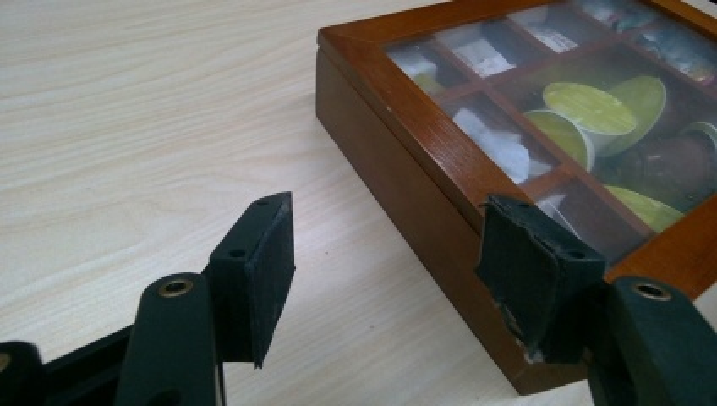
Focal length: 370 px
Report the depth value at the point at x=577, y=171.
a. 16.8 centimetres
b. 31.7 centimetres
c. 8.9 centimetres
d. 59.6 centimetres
a
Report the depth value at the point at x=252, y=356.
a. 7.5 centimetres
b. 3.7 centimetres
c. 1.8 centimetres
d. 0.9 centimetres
a
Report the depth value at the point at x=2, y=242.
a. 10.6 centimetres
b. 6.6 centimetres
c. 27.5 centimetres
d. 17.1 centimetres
d
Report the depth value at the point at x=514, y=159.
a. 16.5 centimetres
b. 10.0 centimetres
a
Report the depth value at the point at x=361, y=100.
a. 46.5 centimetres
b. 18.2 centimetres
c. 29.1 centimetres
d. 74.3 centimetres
b
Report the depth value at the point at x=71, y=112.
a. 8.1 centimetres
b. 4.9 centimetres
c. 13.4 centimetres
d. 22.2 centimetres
d
